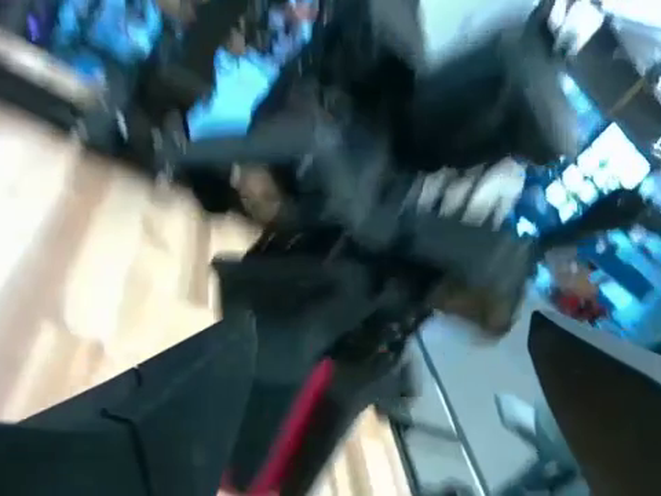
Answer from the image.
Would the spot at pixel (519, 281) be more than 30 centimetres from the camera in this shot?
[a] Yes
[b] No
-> b
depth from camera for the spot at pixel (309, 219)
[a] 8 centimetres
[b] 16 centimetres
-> b
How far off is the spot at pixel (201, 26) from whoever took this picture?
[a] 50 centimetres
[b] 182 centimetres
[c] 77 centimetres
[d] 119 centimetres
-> a
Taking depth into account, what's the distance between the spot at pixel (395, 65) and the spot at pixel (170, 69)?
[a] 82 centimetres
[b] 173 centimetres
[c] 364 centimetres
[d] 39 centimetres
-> d
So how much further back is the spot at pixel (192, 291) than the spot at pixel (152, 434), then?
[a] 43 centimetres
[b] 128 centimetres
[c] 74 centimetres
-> a
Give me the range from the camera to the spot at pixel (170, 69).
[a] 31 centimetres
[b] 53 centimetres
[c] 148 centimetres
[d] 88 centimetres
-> b
